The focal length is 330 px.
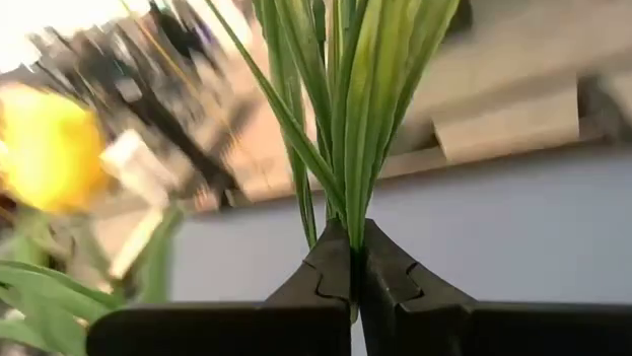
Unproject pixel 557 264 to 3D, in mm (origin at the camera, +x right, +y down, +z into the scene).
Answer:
(203, 72, 267)

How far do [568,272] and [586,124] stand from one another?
17.0 cm

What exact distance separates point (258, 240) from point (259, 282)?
8.5 centimetres

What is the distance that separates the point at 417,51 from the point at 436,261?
0.915 feet

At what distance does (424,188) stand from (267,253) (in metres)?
0.252

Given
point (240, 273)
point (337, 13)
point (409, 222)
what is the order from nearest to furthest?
point (337, 13), point (409, 222), point (240, 273)

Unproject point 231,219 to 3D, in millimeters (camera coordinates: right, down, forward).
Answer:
(-163, 81, 633)

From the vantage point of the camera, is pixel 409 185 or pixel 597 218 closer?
pixel 597 218

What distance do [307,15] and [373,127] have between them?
4.2cm

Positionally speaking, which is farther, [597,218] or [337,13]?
[597,218]

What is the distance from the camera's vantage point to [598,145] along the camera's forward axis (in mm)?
315

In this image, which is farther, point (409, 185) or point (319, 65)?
point (409, 185)

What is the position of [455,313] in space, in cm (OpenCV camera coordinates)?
(1.7, 1.7, 4.0)

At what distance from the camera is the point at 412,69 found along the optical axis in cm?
10.1

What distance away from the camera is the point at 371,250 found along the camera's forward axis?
0.080 metres

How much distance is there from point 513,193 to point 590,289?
0.114 m

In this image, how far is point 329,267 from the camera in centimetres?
7.0

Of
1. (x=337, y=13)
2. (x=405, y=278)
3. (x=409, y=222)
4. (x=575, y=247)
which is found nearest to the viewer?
(x=405, y=278)

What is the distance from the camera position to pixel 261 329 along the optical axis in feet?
0.109

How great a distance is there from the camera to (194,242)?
653 millimetres

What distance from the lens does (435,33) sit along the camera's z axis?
0.329ft

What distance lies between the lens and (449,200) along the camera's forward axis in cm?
37.4

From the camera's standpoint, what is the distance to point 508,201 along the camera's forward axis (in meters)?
0.330
